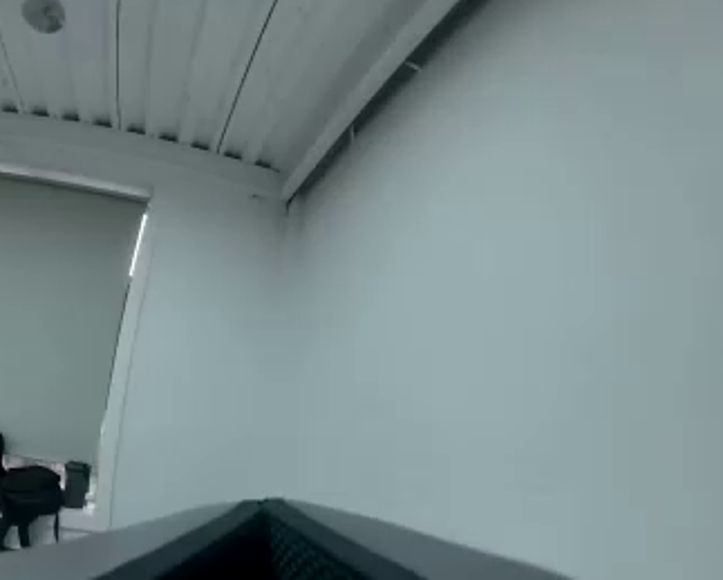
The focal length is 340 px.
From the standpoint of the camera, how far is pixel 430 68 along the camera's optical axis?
4.633 ft

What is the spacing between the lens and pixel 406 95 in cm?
153.6

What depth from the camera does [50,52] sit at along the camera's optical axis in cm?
113.5

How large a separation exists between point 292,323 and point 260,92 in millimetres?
1331

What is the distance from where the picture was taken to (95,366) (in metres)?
1.51

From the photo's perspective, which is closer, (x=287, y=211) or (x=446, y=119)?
(x=446, y=119)

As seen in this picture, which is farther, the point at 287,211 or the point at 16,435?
the point at 287,211

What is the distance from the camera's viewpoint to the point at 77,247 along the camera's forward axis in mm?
1625

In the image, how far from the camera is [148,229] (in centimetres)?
179.9

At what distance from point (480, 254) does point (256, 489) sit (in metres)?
1.76

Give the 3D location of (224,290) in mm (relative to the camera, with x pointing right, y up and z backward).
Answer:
(-833, 14, -1979)

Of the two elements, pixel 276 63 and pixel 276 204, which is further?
pixel 276 204

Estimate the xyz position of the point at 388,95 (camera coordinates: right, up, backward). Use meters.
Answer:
(0.172, 0.978, -1.675)

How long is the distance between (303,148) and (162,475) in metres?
2.20

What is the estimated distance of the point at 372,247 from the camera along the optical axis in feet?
4.93

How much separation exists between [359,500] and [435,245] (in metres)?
0.95

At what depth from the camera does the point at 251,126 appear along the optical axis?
1.94m

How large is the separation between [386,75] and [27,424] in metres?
2.62

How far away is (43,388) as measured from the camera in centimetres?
130.3

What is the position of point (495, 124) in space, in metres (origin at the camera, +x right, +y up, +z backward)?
(0.442, 0.523, -1.072)

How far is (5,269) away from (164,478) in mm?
1647
